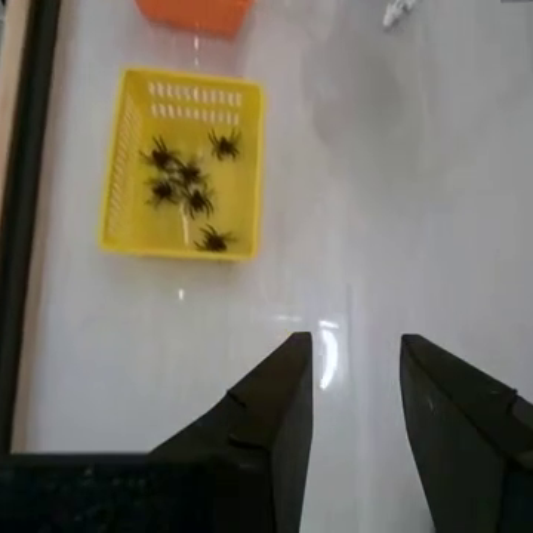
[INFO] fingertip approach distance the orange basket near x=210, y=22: 39.3 centimetres
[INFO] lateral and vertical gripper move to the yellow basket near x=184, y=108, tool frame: 12.4 centimetres left, then 4.6 centimetres up
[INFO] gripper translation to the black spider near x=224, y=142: 9.3 centimetres left, then 1.7 centimetres up, then 34.2 centimetres forward
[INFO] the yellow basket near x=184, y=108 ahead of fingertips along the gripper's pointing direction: 33.5 centimetres
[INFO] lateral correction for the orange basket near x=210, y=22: 10.8 centimetres left
